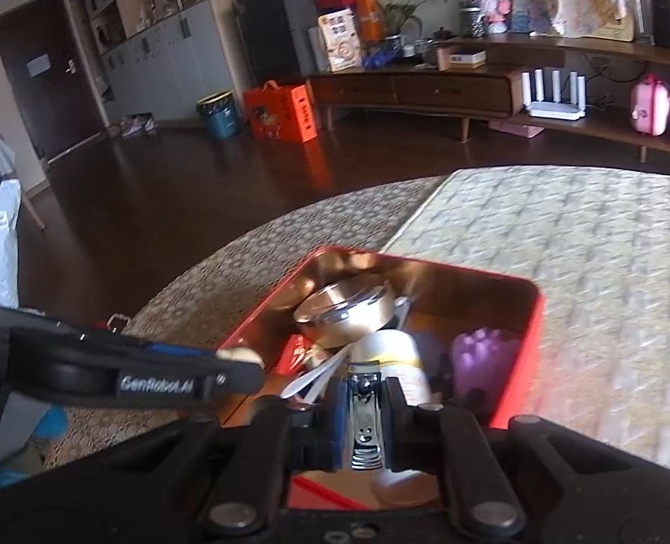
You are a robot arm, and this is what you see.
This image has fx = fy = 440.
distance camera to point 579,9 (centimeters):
133
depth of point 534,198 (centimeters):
47
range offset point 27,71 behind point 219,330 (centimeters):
347
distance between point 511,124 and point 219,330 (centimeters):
180
